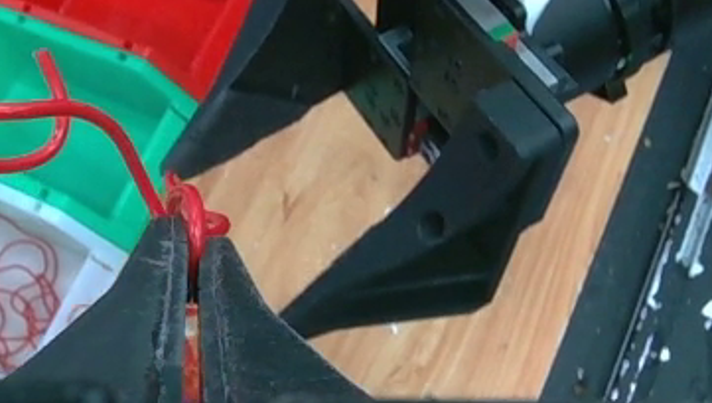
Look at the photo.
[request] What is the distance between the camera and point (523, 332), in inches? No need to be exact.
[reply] The camera is 24 inches from point (523, 332).
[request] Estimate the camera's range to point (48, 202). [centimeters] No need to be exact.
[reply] Its depth is about 54 centimeters.
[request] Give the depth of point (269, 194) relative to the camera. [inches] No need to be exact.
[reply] About 25 inches.
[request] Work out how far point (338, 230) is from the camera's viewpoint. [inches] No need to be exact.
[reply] The depth is 25 inches.
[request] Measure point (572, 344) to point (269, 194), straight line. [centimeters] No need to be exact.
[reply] That's roughly 23 centimeters.
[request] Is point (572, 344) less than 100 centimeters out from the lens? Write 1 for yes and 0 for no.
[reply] 1
